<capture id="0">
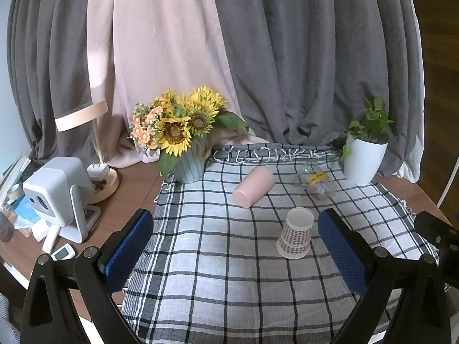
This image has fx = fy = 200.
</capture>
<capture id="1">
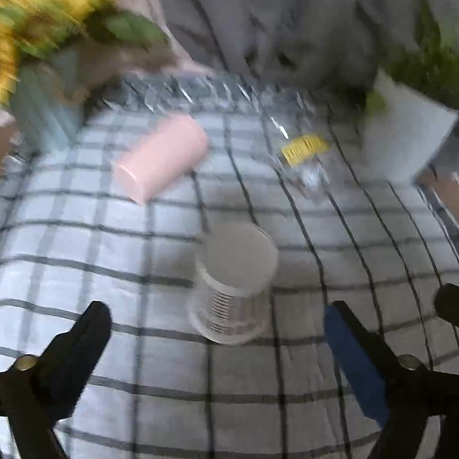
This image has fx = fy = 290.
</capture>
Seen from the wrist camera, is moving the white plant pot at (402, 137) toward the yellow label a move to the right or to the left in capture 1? Left.
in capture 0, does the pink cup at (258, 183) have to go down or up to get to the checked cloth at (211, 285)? Down.
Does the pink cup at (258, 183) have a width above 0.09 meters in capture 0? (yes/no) No.
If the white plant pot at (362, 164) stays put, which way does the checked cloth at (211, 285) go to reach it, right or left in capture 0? Right.
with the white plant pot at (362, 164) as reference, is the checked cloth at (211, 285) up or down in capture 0 Down.
